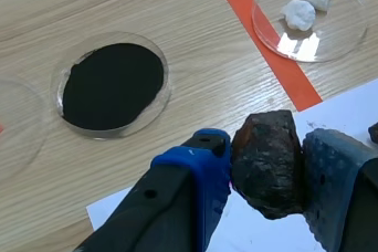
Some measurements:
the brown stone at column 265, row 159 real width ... 0.9 inches
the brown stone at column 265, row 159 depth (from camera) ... 5.2 inches
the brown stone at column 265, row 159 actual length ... 1.3 inches
